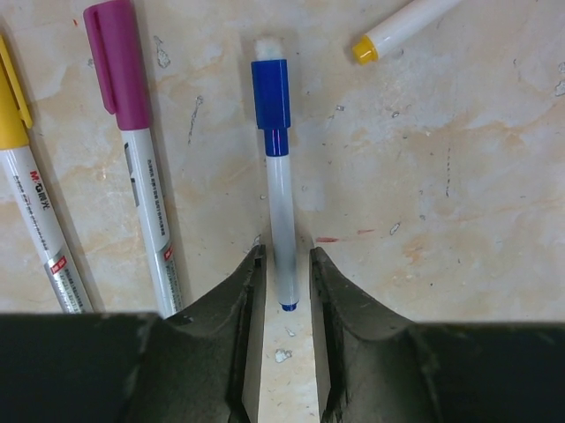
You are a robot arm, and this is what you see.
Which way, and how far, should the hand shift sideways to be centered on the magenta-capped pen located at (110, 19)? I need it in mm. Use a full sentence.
The lateral shift required before the jaws line up with the magenta-capped pen located at (110, 19) is 57 millimeters to the left.
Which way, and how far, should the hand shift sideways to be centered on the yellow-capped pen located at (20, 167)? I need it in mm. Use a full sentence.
The lateral shift required before the jaws line up with the yellow-capped pen located at (20, 167) is 98 millimeters to the left.
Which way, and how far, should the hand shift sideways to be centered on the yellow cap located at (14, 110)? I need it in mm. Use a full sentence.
The lateral shift required before the jaws line up with the yellow cap located at (14, 110) is 97 millimeters to the left.
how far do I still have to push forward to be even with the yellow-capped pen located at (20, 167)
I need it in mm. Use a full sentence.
The approach-axis offset between the TCP and the yellow-capped pen located at (20, 167) is 10 millimeters.
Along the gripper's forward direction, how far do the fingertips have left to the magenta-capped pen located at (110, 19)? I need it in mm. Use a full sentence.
The fingertips would come level with the magenta-capped pen located at (110, 19) after a forward move of 34 millimeters.
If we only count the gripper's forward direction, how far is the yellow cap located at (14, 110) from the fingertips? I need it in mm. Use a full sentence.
The axial distance from the jaws to the yellow cap located at (14, 110) is 22 millimeters.
